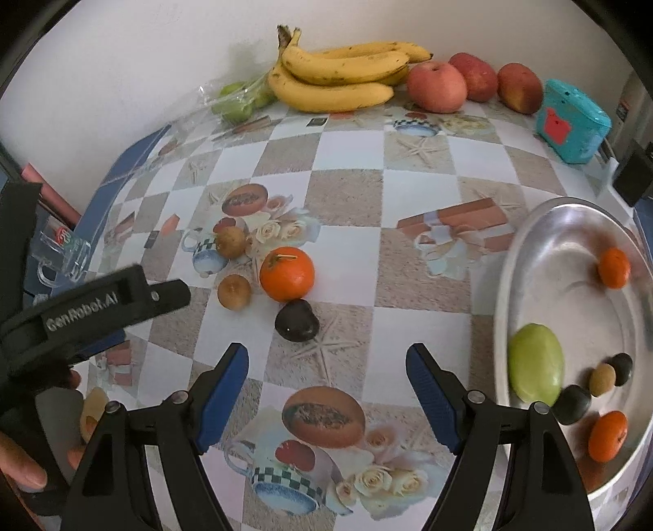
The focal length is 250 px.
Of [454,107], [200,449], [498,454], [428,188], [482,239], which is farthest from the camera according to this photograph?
[454,107]

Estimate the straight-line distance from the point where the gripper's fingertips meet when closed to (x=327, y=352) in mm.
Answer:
27

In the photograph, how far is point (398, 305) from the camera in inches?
6.16

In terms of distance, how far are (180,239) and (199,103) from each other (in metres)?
0.305

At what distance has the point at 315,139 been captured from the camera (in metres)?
0.237

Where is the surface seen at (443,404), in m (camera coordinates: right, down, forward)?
(0.040, 0.042, 0.070)

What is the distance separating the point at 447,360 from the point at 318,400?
84mm

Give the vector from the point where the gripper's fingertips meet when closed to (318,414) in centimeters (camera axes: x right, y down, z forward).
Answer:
(-0.5, 4.6, 1.1)

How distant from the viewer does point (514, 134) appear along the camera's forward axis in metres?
0.190

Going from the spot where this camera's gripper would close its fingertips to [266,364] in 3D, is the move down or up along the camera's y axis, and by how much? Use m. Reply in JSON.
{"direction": "down", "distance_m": 0.020}

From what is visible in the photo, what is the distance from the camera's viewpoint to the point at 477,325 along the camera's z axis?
13.8 centimetres

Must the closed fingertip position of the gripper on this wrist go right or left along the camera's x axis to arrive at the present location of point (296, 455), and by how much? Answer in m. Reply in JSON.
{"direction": "left", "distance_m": 0.020}

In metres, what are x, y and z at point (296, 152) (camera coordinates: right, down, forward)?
(-0.030, -0.133, 0.234)

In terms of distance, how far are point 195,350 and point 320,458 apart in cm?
12.5

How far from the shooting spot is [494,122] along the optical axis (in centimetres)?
20.3

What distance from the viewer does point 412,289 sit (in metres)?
0.158

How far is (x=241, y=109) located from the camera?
0.904 feet

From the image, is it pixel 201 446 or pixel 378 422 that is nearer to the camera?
pixel 201 446

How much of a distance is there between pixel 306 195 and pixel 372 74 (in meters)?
0.174

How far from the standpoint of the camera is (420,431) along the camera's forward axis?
0.122 meters

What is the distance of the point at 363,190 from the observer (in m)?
0.197

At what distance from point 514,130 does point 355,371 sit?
0.317 m

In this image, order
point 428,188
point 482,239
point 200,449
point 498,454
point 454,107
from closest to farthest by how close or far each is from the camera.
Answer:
1. point 200,449
2. point 498,454
3. point 482,239
4. point 428,188
5. point 454,107

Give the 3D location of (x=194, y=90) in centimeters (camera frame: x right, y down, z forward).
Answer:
(-26.5, -38.4, 34.3)

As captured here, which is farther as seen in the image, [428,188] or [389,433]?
[428,188]

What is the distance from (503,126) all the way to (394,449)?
0.341 meters

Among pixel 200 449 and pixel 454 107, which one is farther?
pixel 454 107
